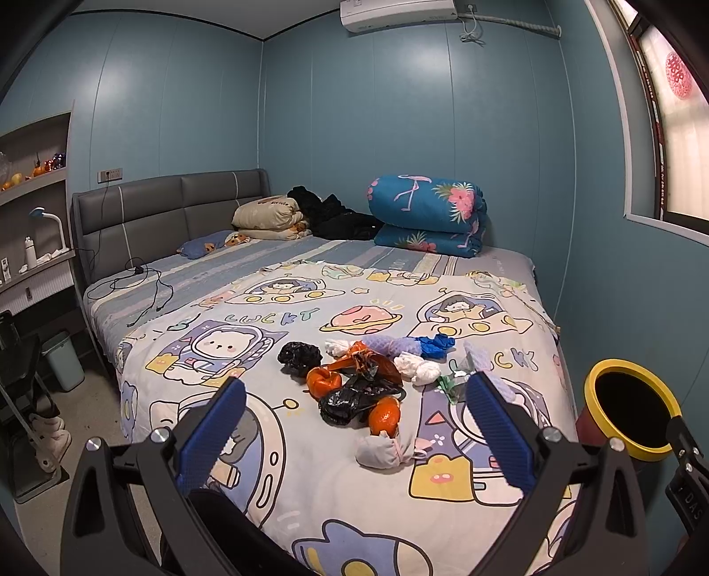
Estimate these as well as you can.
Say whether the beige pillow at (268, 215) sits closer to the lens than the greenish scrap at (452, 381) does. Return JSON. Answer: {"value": false}
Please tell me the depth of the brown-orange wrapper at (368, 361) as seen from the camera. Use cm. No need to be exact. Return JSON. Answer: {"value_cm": 42}
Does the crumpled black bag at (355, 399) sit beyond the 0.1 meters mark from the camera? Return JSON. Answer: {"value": true}
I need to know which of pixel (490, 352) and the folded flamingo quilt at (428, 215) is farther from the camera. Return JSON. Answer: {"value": "folded flamingo quilt at (428, 215)"}
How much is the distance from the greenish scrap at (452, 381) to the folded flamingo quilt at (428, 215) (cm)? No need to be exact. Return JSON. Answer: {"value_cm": 110}
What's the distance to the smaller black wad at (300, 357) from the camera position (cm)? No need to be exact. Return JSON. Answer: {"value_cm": 46}
